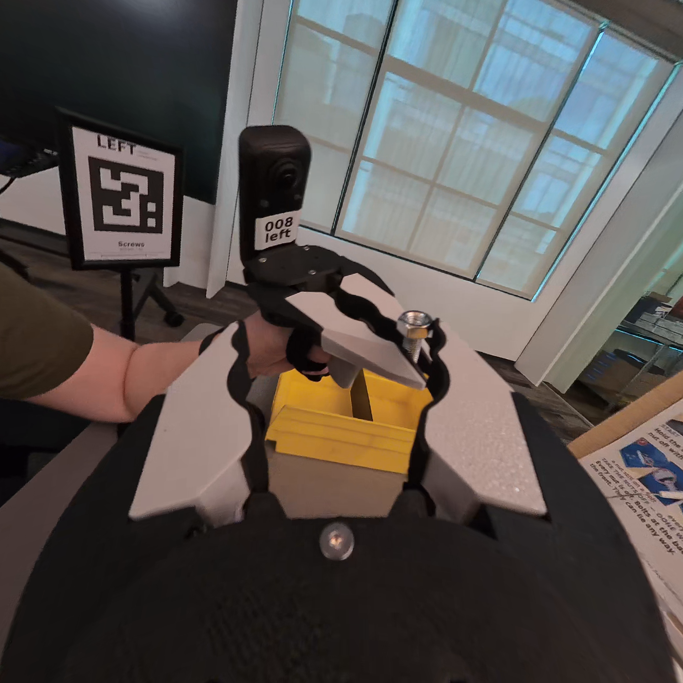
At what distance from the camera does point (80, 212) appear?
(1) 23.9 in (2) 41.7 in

1

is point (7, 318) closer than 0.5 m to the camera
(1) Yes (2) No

1

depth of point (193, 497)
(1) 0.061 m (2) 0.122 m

1

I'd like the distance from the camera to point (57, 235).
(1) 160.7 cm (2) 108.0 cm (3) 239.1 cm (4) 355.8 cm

3

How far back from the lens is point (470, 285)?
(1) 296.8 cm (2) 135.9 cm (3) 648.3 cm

1

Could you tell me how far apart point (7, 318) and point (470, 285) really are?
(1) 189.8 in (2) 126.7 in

2

